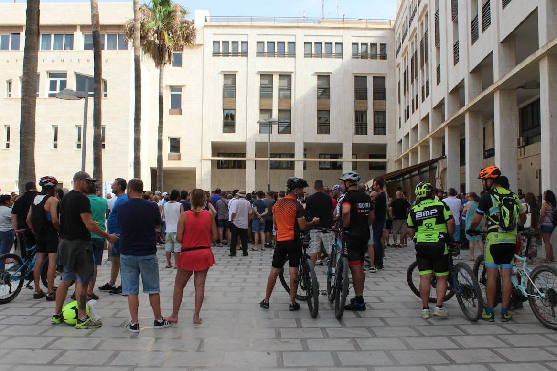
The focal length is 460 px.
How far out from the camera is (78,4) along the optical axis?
35.1 m

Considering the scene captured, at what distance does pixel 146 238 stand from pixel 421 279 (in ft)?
11.7

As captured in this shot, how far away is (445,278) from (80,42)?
118 ft

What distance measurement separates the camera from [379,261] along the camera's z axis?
1088 centimetres

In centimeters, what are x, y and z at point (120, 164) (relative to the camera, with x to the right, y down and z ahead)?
(-1086, -141, 3162)

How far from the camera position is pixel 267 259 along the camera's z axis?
13034 mm

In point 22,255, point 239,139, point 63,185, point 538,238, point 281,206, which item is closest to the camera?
point 281,206

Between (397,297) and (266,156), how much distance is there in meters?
34.6

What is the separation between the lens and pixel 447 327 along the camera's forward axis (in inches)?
224

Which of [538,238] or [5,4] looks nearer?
[538,238]

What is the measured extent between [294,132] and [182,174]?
10.9 meters

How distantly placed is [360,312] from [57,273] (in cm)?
574

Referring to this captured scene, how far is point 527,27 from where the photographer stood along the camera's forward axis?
50.9 ft

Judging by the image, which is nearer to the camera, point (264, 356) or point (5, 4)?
point (264, 356)

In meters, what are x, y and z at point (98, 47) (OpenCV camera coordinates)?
(-6.12, -4.68, 15.69)

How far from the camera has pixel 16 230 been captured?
25.6 ft

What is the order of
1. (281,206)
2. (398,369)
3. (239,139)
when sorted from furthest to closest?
(239,139)
(281,206)
(398,369)

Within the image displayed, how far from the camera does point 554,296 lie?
5412 mm

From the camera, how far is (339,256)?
657 centimetres

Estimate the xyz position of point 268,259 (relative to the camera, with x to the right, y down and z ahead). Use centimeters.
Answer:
(-28, 208, 1292)

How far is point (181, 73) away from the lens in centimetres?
3931

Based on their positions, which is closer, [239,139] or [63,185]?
[63,185]

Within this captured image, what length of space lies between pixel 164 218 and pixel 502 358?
30.2 ft
